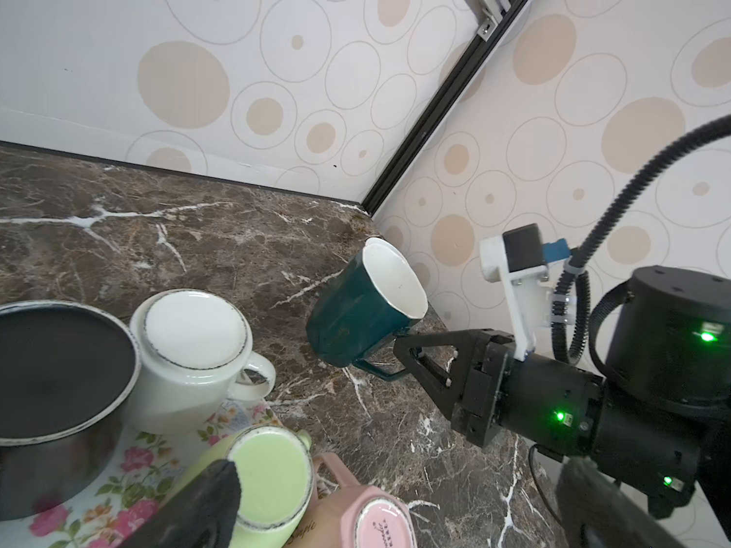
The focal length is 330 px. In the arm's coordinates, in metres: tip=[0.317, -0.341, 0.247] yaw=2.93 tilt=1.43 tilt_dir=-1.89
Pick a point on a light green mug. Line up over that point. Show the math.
Light green mug: at (269, 472)
Where the gripper would land: below the picture
Gap right in the picture: about 0.000 m
Gap up in the picture: about 0.051 m
Picture right, in the arm's axes = (cos(yaw), sin(yaw)) = (cos(2.93), sin(2.93)) = (-0.978, 0.210)
Picture up, in the arm's axes = (-sin(yaw), cos(yaw)) = (-0.210, -0.978)
Move = gap right * picture right + gap up * picture up = 0.000 * (-0.978, 0.210) + 0.051 * (-0.210, -0.978) = (-0.011, -0.050) m
Target = tip + move = (0.317, -0.341) + (-0.011, -0.050) = (0.306, -0.391) m
Length of the move = sqrt((-0.011)^2 + (-0.050)^2) = 0.051 m
Lined up before moving (within 0.02 m)? 0.051 >= 0.02, so no
